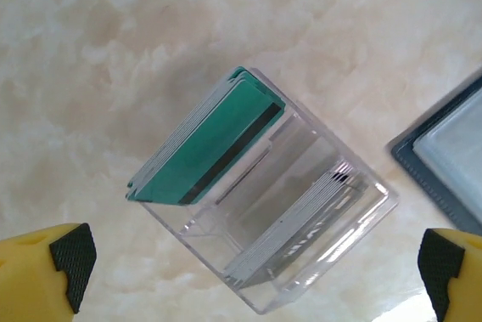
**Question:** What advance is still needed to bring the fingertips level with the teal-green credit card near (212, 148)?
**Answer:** ~3.6 in.

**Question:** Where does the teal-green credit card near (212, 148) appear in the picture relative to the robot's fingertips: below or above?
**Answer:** Above.

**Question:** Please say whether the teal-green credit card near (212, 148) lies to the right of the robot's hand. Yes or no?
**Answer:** No.

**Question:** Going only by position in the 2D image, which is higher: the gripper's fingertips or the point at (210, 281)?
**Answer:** The gripper's fingertips.

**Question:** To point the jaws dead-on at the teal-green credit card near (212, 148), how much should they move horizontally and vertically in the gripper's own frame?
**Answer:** Left: 0.9 in; down: 0.9 in.

